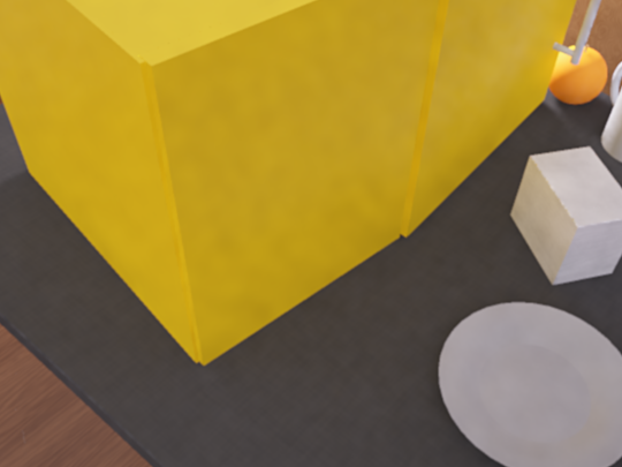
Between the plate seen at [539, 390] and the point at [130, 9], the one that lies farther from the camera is the plate seen at [539, 390].
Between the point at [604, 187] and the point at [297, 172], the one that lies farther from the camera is the point at [604, 187].
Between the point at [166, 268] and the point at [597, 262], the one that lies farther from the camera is the point at [597, 262].
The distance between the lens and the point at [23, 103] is 69 centimetres.
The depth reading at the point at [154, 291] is 65 centimetres.
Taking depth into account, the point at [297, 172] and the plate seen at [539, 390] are 30 centimetres apart.
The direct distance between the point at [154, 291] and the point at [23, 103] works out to 22 centimetres.
